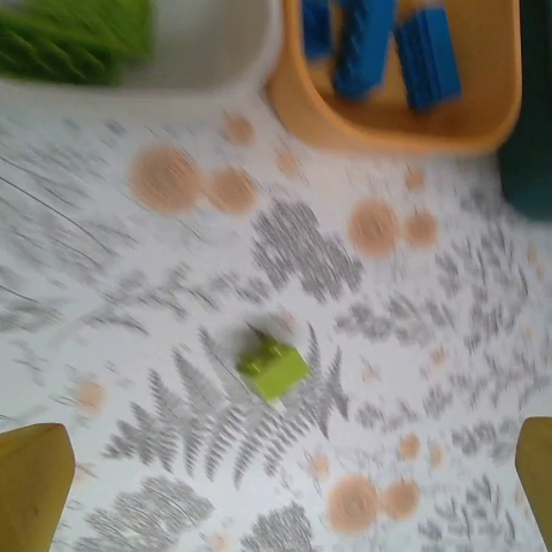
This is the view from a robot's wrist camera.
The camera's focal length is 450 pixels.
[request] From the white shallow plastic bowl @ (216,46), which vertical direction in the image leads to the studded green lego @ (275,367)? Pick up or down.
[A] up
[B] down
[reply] B
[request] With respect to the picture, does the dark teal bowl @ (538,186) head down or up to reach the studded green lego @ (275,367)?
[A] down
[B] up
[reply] A
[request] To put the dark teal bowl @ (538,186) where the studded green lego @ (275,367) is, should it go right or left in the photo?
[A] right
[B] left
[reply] B
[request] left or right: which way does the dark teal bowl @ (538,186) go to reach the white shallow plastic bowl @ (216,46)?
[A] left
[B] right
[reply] A
